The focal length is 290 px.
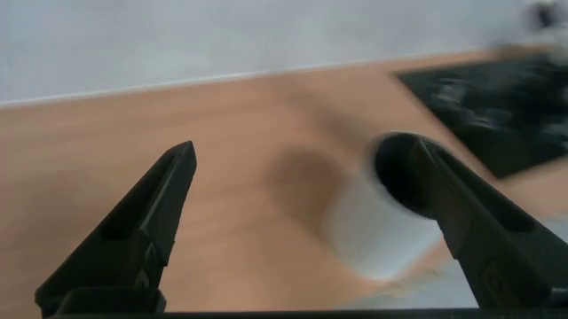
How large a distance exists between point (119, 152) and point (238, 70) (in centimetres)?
37.8

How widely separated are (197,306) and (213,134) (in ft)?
1.187

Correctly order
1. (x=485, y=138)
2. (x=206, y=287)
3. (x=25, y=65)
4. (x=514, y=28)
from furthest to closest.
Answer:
(x=514, y=28), (x=485, y=138), (x=25, y=65), (x=206, y=287)

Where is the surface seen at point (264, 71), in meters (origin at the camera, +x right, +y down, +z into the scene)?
(-0.054, -0.258, 0.820)

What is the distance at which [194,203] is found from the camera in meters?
0.519

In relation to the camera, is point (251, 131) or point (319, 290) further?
point (251, 131)

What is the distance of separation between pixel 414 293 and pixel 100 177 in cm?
58.9

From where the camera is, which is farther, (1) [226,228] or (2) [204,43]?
(2) [204,43]

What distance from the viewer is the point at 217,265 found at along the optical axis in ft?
1.482

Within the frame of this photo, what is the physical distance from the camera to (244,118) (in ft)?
2.272

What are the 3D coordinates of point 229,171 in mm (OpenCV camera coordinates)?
(-109, 18, 579)

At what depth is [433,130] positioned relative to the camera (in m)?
0.761

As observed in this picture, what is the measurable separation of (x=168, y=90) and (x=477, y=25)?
1.080 m

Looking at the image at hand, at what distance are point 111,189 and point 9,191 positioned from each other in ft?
0.535

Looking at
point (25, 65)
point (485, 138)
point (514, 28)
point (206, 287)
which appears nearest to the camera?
point (206, 287)

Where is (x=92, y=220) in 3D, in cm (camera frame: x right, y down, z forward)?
(-31.8, 9.6, 47.3)

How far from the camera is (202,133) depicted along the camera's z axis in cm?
64.0

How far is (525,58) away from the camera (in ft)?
3.473

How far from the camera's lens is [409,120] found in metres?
0.776

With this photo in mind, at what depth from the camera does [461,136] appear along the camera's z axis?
2.492 feet

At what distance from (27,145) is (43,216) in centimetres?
18.5

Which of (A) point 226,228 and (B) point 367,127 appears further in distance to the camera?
(B) point 367,127

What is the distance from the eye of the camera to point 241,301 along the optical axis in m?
0.422
